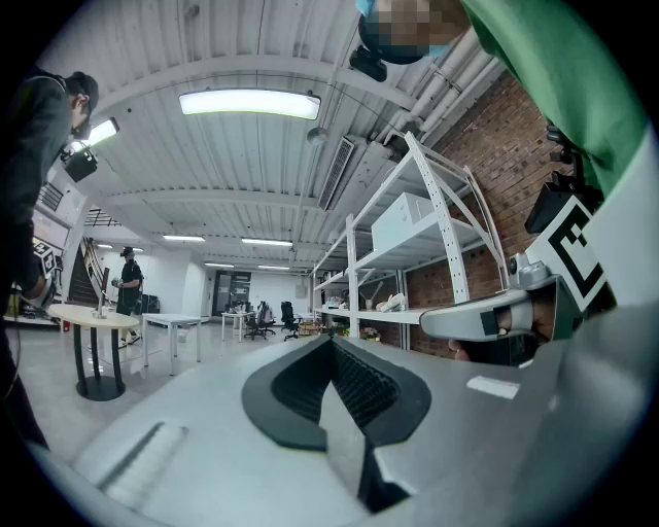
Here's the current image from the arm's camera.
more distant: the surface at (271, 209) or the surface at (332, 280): surface at (271, 209)
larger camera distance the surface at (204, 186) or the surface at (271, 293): surface at (271, 293)
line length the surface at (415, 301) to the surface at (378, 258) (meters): 0.73
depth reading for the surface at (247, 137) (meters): 1.44
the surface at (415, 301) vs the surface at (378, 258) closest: surface at (378, 258)
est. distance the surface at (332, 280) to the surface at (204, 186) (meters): 2.64
